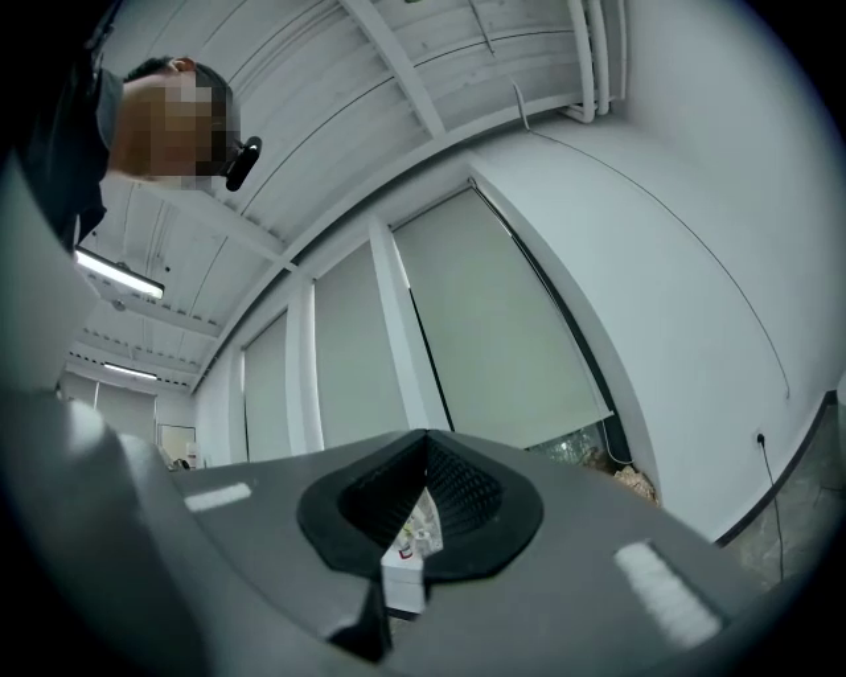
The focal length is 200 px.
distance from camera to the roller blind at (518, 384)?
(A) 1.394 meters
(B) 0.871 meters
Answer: B
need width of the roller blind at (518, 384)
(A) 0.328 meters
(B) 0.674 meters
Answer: B
